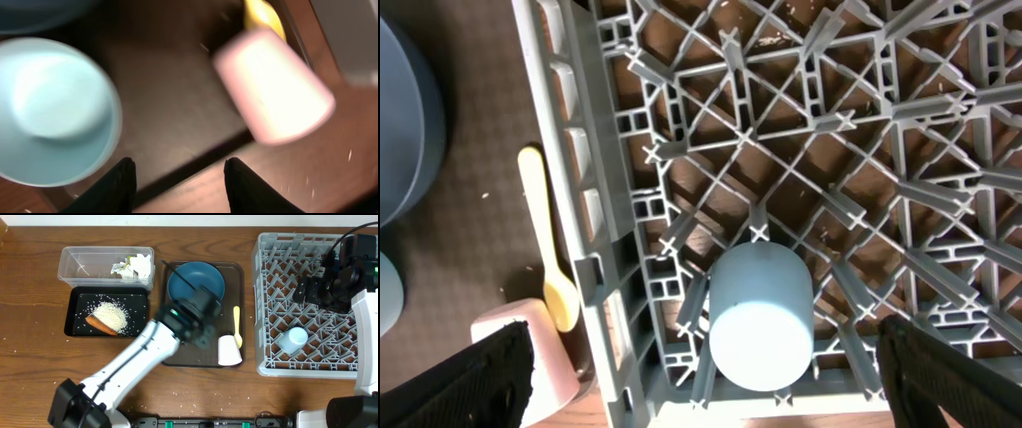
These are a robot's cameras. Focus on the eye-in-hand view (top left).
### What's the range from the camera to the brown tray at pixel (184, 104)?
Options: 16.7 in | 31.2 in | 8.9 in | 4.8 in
8.9 in

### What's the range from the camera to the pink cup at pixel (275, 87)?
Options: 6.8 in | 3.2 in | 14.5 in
6.8 in

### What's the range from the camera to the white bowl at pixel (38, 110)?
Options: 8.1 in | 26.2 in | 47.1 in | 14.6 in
8.1 in

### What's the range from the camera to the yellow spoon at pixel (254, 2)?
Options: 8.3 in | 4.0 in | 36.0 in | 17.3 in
8.3 in

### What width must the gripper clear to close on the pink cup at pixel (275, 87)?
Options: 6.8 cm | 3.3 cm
6.8 cm

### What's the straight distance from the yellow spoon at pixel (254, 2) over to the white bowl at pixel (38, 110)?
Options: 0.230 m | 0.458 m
0.230 m

